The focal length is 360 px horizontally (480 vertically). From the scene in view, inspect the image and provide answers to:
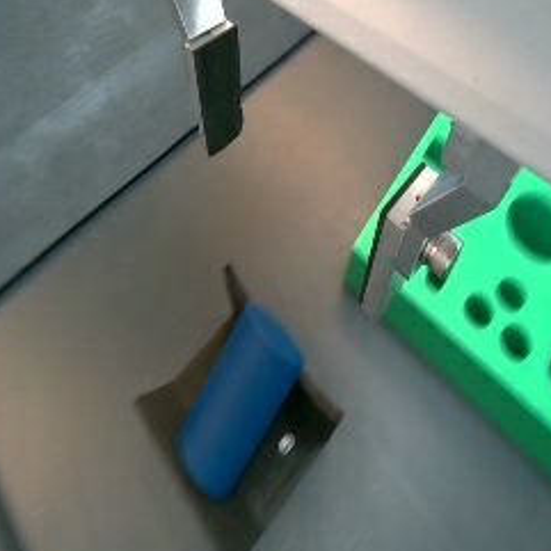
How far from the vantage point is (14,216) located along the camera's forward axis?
1.127 ft

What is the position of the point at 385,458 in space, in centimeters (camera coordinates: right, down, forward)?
(9.2, 11.5, 29.7)

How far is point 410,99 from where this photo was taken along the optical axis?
0.435 meters

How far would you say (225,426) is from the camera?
0.247 meters

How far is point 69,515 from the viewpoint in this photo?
0.284 meters

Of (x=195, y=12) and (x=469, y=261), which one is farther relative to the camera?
(x=469, y=261)

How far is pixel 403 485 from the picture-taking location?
11.43 inches

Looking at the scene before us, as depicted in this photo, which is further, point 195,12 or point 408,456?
point 408,456

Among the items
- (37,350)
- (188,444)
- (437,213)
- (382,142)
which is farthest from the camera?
(382,142)

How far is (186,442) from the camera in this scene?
26.3cm

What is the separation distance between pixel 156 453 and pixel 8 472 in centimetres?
12.4

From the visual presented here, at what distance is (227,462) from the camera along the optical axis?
252mm

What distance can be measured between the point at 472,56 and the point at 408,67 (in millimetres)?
13

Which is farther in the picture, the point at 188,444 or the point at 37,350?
the point at 37,350

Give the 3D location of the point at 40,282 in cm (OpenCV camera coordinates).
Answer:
(-23.6, 0.5, 35.4)

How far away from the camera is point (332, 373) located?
32.2cm

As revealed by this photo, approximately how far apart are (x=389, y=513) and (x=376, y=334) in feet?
0.371

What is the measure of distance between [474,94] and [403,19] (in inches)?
0.73

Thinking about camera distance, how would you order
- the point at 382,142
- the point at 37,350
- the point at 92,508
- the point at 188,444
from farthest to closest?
the point at 382,142
the point at 37,350
the point at 92,508
the point at 188,444

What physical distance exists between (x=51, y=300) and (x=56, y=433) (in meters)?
0.099

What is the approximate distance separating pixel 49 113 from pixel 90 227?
9.1cm

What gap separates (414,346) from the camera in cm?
32.6

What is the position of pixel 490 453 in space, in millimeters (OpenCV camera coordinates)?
(181, 113, 298)
